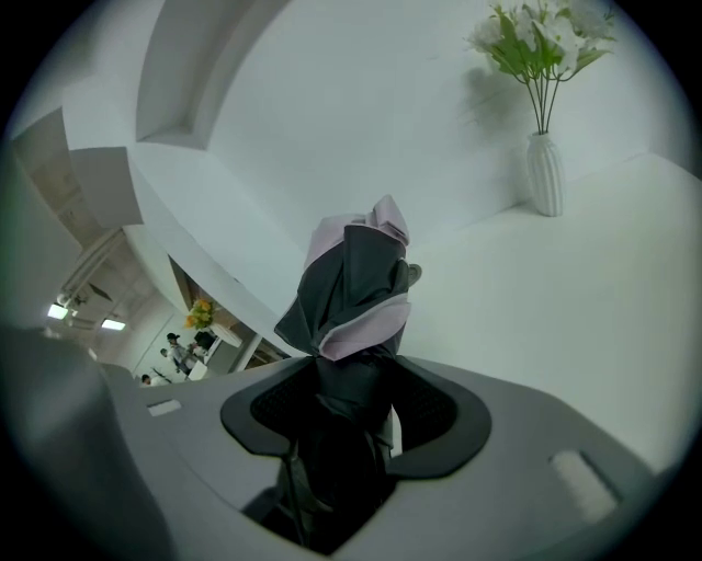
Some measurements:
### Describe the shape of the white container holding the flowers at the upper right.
It is a tall, narrow, rounded shape with vertical ridges.

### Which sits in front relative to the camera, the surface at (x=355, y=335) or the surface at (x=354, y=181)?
The surface at (x=355, y=335)

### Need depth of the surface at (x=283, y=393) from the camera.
7.2 cm

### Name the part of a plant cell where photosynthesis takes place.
The chloroplast

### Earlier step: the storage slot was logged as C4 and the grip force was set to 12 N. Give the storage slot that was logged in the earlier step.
Slot C4

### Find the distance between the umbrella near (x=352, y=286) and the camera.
9.9 cm

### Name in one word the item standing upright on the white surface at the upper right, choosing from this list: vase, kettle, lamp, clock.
Vase

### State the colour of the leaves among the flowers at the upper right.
The leaves are green.

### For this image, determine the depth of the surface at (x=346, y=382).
8.8 cm

